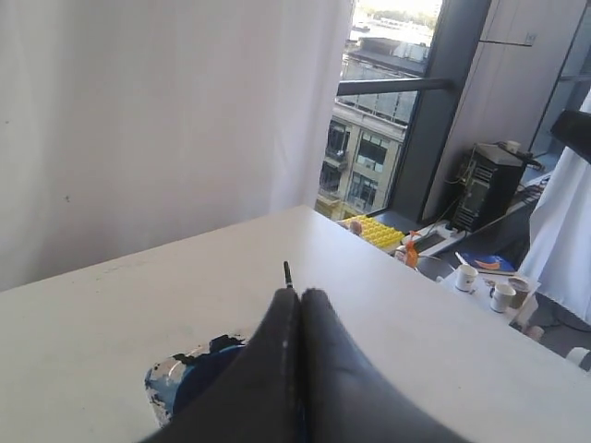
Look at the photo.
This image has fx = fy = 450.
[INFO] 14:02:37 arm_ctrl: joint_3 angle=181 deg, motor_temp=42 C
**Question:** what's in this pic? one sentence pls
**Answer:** A wrist-camera view of a white table with a dark gripper over a blue and white item, white curtains around it, and cups and other clutter near a window with a building outside.

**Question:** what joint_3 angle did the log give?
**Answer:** 181 deg

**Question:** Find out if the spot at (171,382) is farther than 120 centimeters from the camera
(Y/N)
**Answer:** N

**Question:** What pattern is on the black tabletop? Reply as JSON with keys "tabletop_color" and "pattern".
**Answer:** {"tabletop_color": "white, not black", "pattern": "none, it's plain"}

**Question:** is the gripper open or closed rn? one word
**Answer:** Closed

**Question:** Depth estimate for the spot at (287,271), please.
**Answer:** 82.5 centimeters

